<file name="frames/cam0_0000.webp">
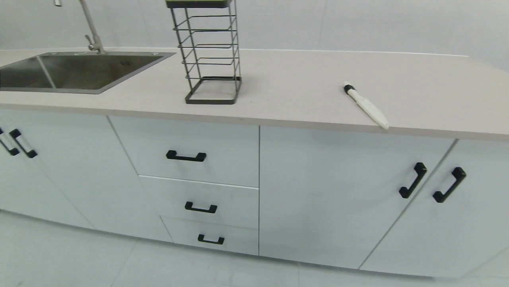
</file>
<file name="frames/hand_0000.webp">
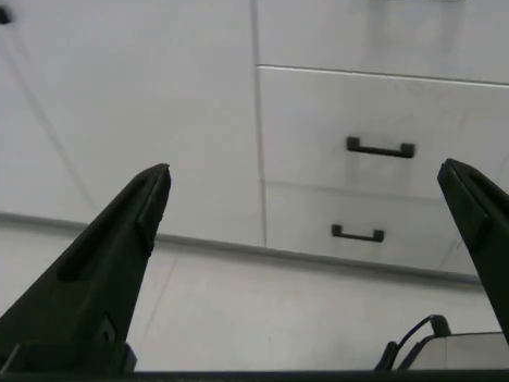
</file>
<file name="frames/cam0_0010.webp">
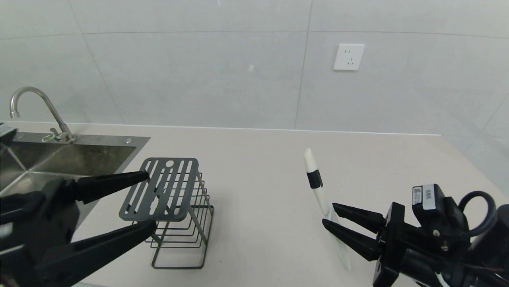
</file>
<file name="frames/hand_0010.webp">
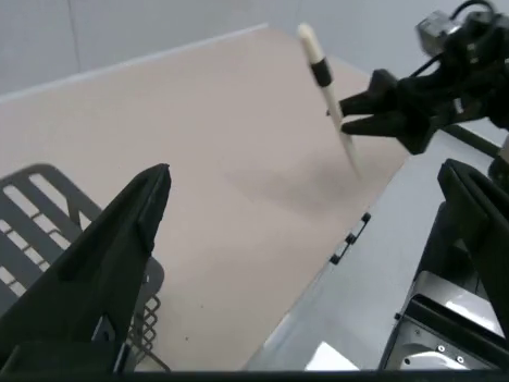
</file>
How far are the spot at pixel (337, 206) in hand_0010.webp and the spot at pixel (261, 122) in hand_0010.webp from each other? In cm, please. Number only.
25.7
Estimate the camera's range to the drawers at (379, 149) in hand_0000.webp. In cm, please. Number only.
50.0
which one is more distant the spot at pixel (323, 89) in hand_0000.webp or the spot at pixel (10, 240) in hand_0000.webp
spot at pixel (10, 240) in hand_0000.webp
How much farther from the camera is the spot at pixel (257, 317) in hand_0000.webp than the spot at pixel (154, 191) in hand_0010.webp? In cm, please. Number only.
63.0
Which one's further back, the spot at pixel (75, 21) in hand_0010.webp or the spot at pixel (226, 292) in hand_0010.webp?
spot at pixel (75, 21) in hand_0010.webp
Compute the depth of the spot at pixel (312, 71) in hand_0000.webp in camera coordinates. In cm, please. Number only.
46.0
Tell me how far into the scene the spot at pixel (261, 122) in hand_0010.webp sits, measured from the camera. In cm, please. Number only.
75.9
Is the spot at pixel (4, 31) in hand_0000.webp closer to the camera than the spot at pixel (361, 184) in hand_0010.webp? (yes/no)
Yes.
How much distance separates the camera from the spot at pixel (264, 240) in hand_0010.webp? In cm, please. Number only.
52.7
